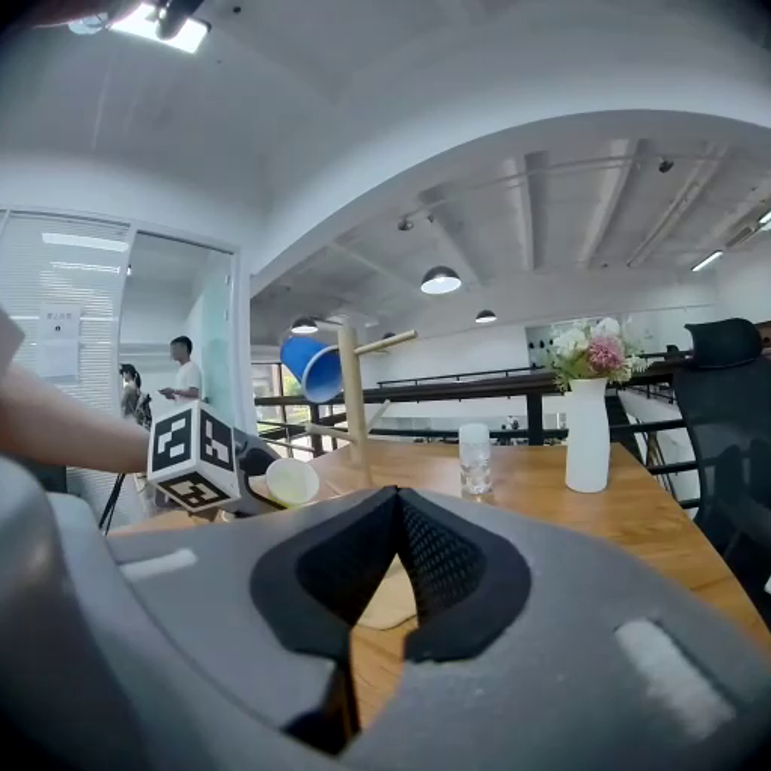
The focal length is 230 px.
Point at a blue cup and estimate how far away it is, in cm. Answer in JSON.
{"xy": [315, 362], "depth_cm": 23.0}
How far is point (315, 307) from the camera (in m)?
5.08
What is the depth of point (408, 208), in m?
2.81
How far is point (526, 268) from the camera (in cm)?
504.2
